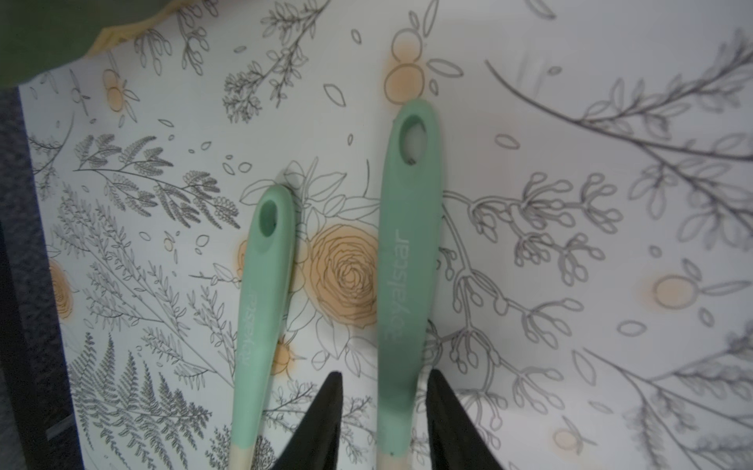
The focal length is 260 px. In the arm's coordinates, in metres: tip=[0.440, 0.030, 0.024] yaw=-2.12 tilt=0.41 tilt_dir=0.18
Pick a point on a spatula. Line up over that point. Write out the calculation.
Spatula: at (407, 264)
Where the gripper would land: (380, 382)
Offset right in the picture: about 0.009 m
Offset up in the picture: about 0.042 m
Picture right, in the arm's axes = (cos(yaw), sin(yaw)) = (cos(-2.12), sin(-2.12)) = (-0.522, -0.853)
Picture up, in the arm's axes = (-sin(yaw), cos(yaw)) = (0.853, -0.522)
Move = offset right * picture right + offset up * picture up = 0.009 * (-0.522, -0.853) + 0.042 * (0.853, -0.522) = (0.031, -0.030) m
New position = tip + move = (0.440, 0.030) + (0.031, -0.030) = (0.471, 0.000) m
Distance to move = sqrt(0.031^2 + (-0.030)^2) = 0.043 m
Lined up to begin with (within 0.02 m)? 0.043 >= 0.02, so no
